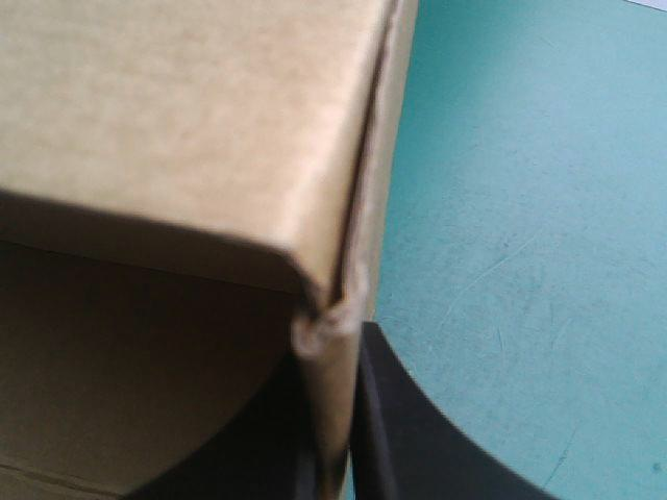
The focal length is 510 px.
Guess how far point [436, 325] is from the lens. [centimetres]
25.1 cm
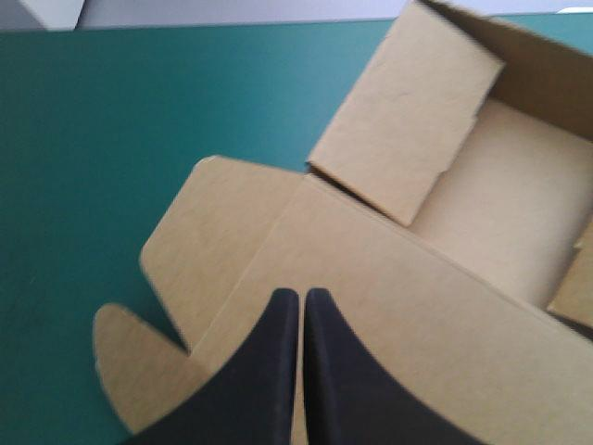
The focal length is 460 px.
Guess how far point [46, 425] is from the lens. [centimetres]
42.3 cm
